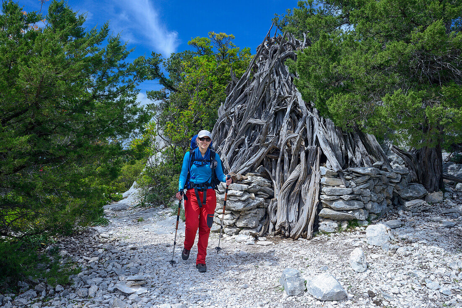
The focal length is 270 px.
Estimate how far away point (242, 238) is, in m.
5.398
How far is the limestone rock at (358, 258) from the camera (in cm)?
368.0
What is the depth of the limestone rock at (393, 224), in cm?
514.1
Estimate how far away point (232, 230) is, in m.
5.684
